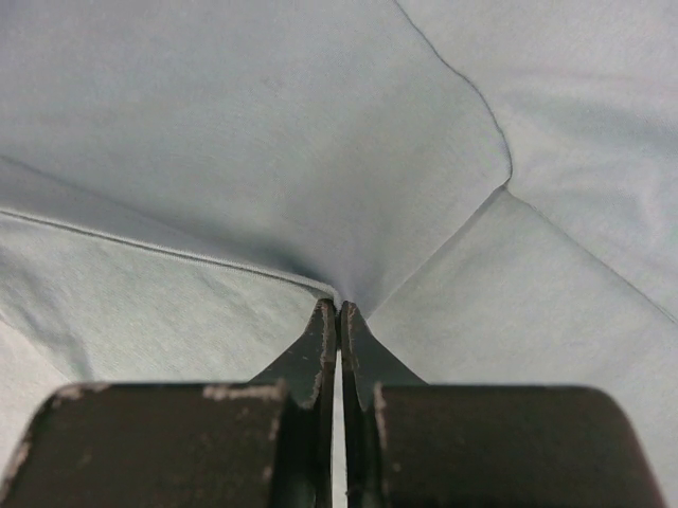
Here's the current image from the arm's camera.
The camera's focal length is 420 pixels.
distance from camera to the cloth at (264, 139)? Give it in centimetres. Estimated at 18.0 centimetres.
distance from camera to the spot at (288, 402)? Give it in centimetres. Estimated at 3.9 centimetres.
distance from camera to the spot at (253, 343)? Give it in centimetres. Estimated at 20.7 centimetres.
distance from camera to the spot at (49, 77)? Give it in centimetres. Estimated at 17.6 centimetres.
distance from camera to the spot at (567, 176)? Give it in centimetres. Estimated at 18.3 centimetres.
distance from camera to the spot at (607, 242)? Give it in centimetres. Estimated at 19.1 centimetres.
